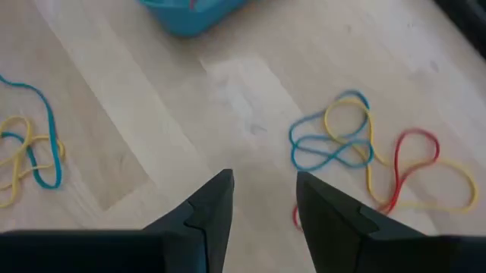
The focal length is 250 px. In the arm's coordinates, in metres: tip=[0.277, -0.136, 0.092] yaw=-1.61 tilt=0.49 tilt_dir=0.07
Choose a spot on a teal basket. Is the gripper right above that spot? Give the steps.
Teal basket: pixel (186, 18)
Spot straight below the gripper: (263, 176)
Offset right in the image ≈ -0.058 m
Offset up in the image ≈ 0.118 m
Image right, in the arm's axes = (cos(yaw), sin(yaw)) = (cos(-1.61), sin(-1.61)) = (-0.039, -0.999)
Image up, in the arm's axes = (-sin(yaw), cos(yaw)) = (0.999, -0.039)
Move = offset right · image right + offset up · image up = -0.058 · (-0.039, -0.999) + 0.118 · (0.999, -0.039) = (0.120, 0.053) m
New position = tip + move = (0.277, -0.136) + (0.120, 0.053) = (0.397, -0.083) m
Length of the move = √(0.120² + 0.053²) = 0.131 m
Lined up (within 0.02 m)? 0.131 ≥ 0.02, so no
